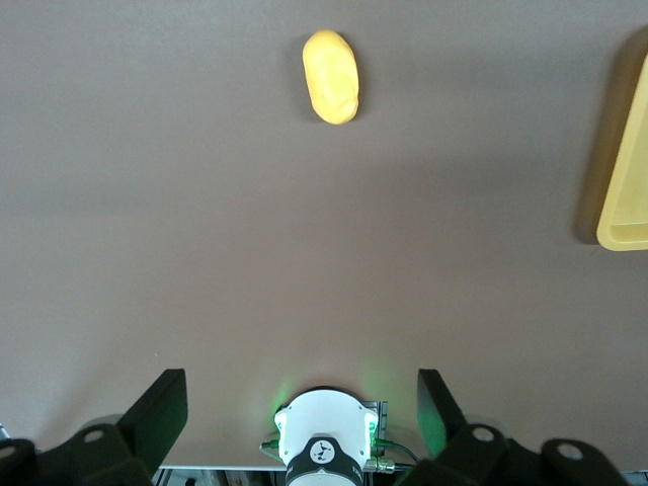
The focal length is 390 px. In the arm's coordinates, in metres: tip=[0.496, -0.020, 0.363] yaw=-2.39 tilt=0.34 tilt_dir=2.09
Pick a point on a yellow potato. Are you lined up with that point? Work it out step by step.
Yellow potato: at (329, 61)
Spot straight below the gripper: (341, 179)
Gap right in the picture ≈ -0.009 m
Gap up in the picture ≈ 0.134 m
Picture right, in the arm's axes = (cos(yaw), sin(yaw)) = (cos(-2.39), sin(-2.39)) = (-0.731, -0.683)
Picture up, in the arm's axes = (-sin(yaw), cos(yaw)) = (0.683, -0.731)
Move = gap right · picture right + gap up · picture up = -0.009 · (-0.731, -0.683) + 0.134 · (0.683, -0.731) = (0.098, -0.092) m
Target = tip + move = (0.496, -0.020) + (0.098, -0.092) = (0.594, -0.112) m
Length of the move = √(0.098² + (-0.092)²) = 0.134 m
Lined up (within 0.02 m)? 0.134 ≥ 0.02, so no
